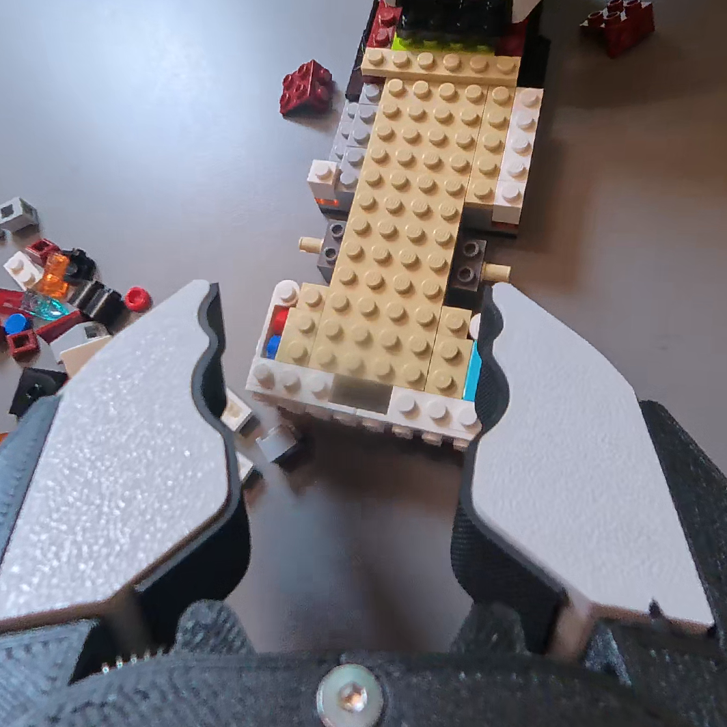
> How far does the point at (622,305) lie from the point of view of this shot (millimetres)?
160 millimetres
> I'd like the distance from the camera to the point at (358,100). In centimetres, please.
18.1 centimetres
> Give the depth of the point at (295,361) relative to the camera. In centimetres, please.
15.2 centimetres
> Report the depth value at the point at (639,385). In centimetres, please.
15.4 centimetres
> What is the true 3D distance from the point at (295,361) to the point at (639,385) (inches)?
3.8 inches
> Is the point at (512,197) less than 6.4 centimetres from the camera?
no
